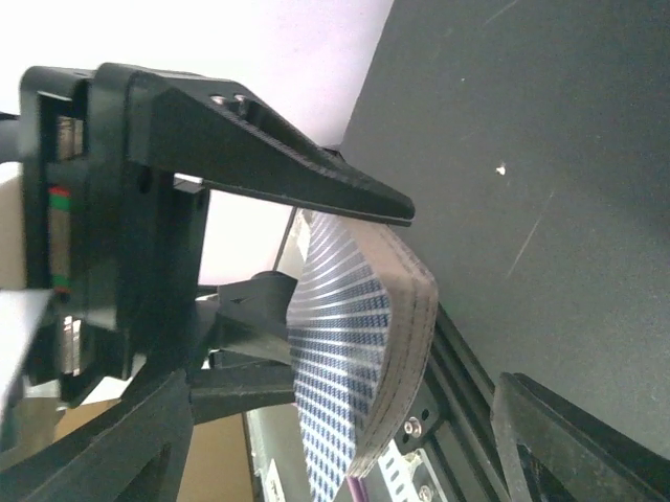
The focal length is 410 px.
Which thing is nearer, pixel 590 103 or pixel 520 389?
pixel 520 389

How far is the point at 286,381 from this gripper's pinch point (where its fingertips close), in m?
0.050

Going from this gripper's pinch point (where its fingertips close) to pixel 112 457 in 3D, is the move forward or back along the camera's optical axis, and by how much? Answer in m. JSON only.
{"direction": "back", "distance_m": 0.032}

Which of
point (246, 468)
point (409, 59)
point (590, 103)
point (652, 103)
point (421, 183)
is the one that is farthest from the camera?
point (246, 468)

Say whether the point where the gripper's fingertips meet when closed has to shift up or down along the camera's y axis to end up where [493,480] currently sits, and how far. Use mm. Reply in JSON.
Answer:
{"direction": "down", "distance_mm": 115}

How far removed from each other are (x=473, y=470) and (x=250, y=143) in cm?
27.7

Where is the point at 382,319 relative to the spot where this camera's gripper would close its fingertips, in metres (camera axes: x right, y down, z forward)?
(0.008, -0.019, -0.008)

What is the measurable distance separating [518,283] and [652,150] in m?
0.100

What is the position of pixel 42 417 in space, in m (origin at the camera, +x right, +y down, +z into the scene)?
(-0.094, 0.054, 0.132)

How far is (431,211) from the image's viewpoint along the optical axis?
342 millimetres

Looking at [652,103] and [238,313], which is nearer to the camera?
[238,313]

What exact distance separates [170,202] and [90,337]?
4.9 centimetres

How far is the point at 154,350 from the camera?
145mm

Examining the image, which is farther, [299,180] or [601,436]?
[299,180]

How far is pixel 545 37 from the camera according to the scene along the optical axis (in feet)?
0.825

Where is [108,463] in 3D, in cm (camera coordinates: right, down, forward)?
(-3.4, 3.3, 6.2)

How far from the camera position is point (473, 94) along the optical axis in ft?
1.003

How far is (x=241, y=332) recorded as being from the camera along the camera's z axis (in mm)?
166

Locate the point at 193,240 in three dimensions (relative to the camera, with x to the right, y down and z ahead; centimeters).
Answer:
(-5.2, -0.5, 15.5)

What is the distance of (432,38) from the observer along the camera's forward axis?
356 mm

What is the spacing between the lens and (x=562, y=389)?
0.225 metres

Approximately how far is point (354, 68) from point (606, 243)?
0.415 metres

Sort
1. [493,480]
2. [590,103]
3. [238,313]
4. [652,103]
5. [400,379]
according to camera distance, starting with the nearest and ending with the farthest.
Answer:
[400,379], [238,313], [652,103], [590,103], [493,480]

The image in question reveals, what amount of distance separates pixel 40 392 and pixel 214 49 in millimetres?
443

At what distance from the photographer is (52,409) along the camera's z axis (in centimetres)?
13.4

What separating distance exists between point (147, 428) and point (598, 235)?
22.7cm

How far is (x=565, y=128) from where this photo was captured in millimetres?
235
